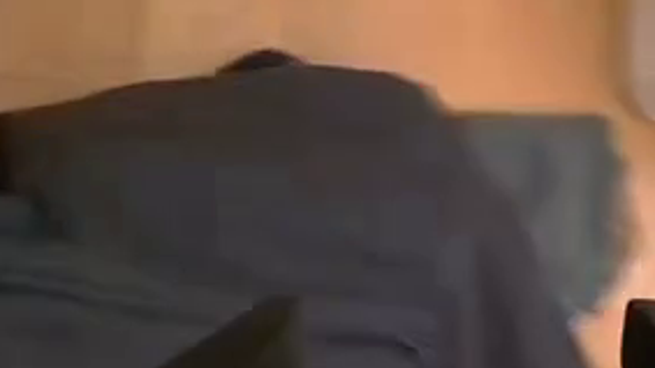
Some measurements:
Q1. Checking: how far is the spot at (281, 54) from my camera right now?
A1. Depth: 25.6cm.

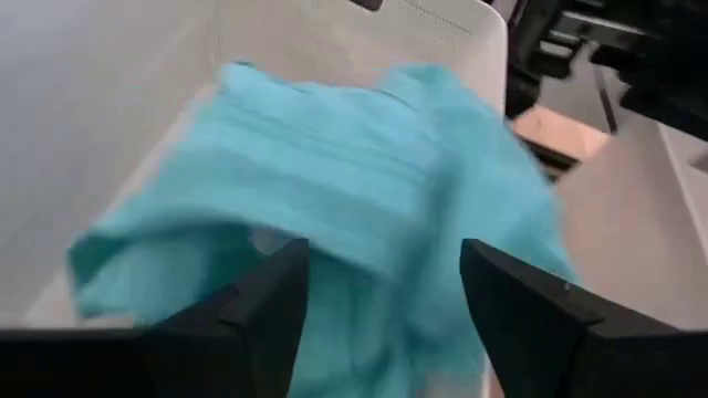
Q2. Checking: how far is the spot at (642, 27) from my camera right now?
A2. Depth: 18.2cm.

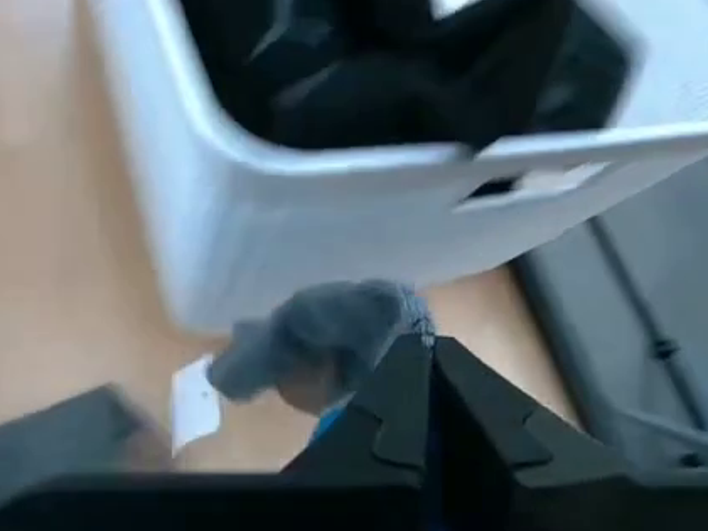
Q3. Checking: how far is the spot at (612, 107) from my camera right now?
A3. Depth: 23.5cm.

